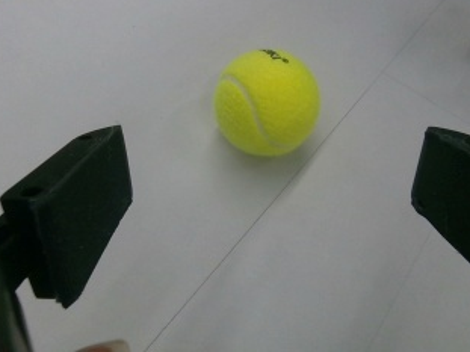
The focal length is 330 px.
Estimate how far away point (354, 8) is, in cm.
31.8
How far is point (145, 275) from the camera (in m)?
0.183
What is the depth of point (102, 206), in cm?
8.2
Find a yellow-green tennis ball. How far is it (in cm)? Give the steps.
Position in the image: (268, 94)
Edges: (215, 102), (319, 102)
Apparent size = 319 - 215 = 104 px
Real size ≈ 6.1 cm
Depth = focal length × real size / apparent size = 330 × 6.1 / 104 = 19.4 cm
